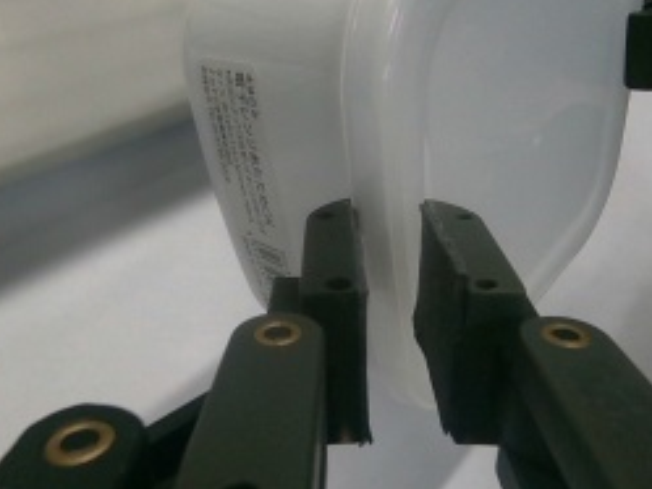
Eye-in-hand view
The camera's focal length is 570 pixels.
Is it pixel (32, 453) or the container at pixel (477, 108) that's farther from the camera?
the container at pixel (477, 108)

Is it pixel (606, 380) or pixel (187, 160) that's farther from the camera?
pixel (187, 160)

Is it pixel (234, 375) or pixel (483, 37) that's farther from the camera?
pixel (483, 37)

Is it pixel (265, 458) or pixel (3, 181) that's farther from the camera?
pixel (3, 181)

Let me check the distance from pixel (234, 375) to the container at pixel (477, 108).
about 11.0cm

